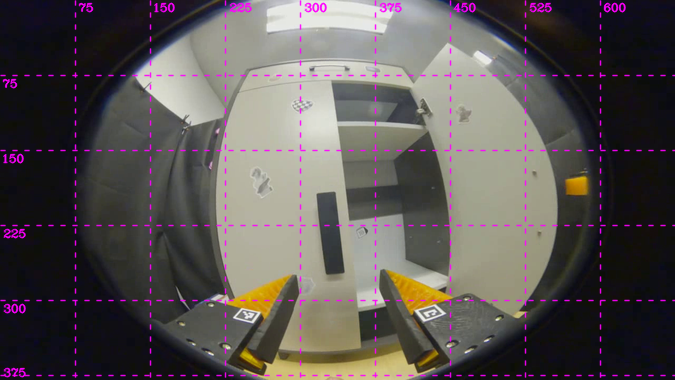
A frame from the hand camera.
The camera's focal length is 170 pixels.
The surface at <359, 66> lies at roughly 41.0 centimetres from the camera.
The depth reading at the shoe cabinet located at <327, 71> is 39.7 centimetres.
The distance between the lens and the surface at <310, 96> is 36.9 centimetres.
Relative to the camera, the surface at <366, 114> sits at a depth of 55.5 centimetres.
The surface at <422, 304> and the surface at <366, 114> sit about 63.6 centimetres from each other.
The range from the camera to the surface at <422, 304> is 7.4 centimetres.
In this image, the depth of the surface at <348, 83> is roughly 39.2 centimetres.
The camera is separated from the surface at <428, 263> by 42.9 centimetres.
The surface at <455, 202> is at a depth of 31.7 centimetres.
